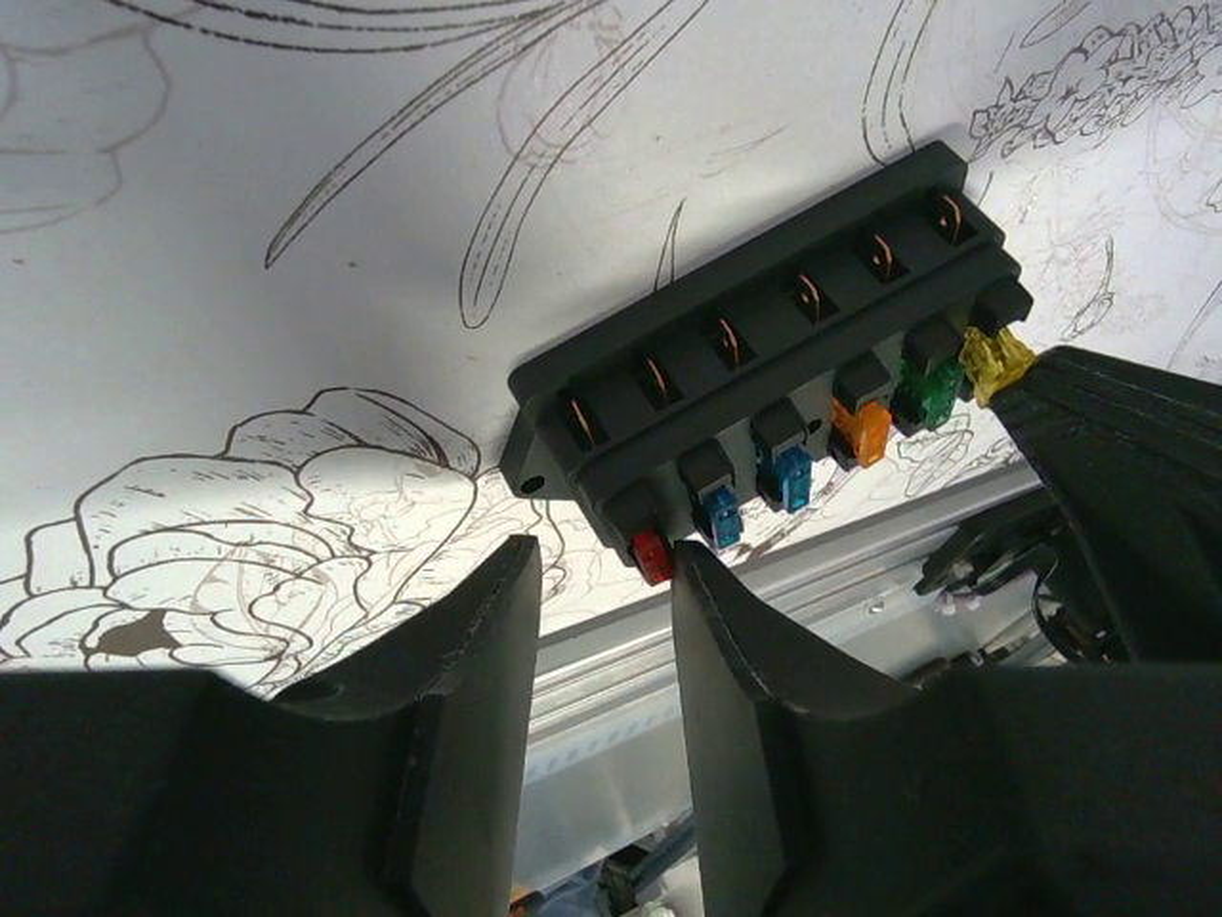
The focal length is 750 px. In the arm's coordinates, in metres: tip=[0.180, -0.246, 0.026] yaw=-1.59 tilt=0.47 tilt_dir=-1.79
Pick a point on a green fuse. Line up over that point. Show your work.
Green fuse: at (930, 392)
Where the gripper would land: (552, 498)
Gap right in the image ≈ 0.071 m
Gap up in the image ≈ 0.022 m
Image right, in the arm's axes = (cos(yaw), sin(yaw)) = (cos(-1.59), sin(-1.59)) = (-0.019, -1.000)
Image up, in the arm's axes = (-sin(yaw), cos(yaw)) = (1.000, -0.019)
Move = gap right * image right + gap up * image up = 0.071 * (-0.019, -1.000) + 0.022 * (1.000, -0.019) = (0.021, -0.071) m
Target = tip + move = (0.180, -0.246) + (0.021, -0.071) = (0.201, -0.317) m
Distance to move = sqrt(0.021^2 + (-0.071)^2) = 0.074 m
Lined up already (within 0.02 m)? 0.074 >= 0.02, so no
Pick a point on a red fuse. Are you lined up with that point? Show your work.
Red fuse: at (652, 549)
Where the gripper would land: (552, 498)
Gap right in the image ≈ 0.010 m
Gap up in the image ≈ 0.013 m (measured parallel to the ground, though from here the point appears below the landing spot)
Image right, in the arm's axes = (cos(yaw), sin(yaw)) = (cos(-1.59), sin(-1.59)) = (-0.019, -1.000)
Image up, in the arm's axes = (-sin(yaw), cos(yaw)) = (1.000, -0.019)
Move = gap right * image right + gap up * image up = 0.010 * (-0.019, -1.000) + 0.013 * (1.000, -0.019) = (0.013, -0.010) m
Target = tip + move = (0.180, -0.246) + (0.013, -0.010) = (0.193, -0.256) m
Distance to move = sqrt(0.013^2 + (-0.010)^2) = 0.016 m
Lined up (within 0.02 m)? 0.016 < 0.02, so yes
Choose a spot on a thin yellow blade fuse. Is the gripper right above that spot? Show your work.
Thin yellow blade fuse: at (999, 362)
Where the gripper would land: (552, 498)
Gap right in the image ≈ 0.082 m
Gap up in the image ≈ 0.029 m
Image right, in the arm's axes = (cos(yaw), sin(yaw)) = (cos(-1.59), sin(-1.59)) = (-0.019, -1.000)
Image up, in the arm's axes = (-sin(yaw), cos(yaw)) = (1.000, -0.019)
Move = gap right * image right + gap up * image up = 0.082 * (-0.019, -1.000) + 0.029 * (1.000, -0.019) = (0.027, -0.083) m
Target = tip + move = (0.180, -0.246) + (0.027, -0.083) = (0.207, -0.329) m
Distance to move = sqrt(0.027^2 + (-0.083)^2) = 0.087 m
Lined up (within 0.02 m)? 0.087 >= 0.02, so no
